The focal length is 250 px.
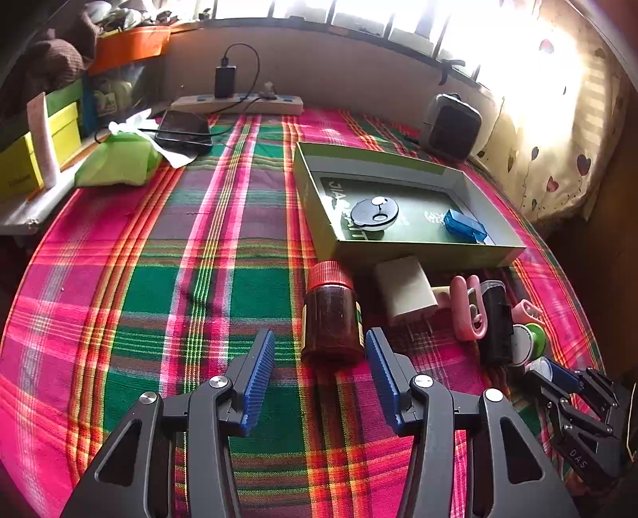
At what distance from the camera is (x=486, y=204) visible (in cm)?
25.7

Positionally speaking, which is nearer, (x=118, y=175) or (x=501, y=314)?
(x=501, y=314)

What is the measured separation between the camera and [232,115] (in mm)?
353

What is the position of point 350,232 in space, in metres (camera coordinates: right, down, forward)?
(0.027, -0.032, 0.198)

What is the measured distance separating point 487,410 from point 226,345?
0.413 ft

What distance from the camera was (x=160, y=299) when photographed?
13.1 centimetres

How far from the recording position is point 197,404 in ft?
0.205

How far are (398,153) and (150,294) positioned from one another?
0.397 meters

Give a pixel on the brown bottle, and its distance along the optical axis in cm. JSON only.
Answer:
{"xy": [331, 314], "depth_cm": 11.6}

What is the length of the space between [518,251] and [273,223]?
25.9cm

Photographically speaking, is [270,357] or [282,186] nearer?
[270,357]

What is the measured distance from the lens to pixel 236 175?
224 mm

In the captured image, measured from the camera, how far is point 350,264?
157 mm

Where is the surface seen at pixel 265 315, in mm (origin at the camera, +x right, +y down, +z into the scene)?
(-31, 26, 141)

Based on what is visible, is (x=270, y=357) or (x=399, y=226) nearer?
(x=270, y=357)

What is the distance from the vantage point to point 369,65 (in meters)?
0.425

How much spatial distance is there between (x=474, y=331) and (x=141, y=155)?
315 millimetres

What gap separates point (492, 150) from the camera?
524mm
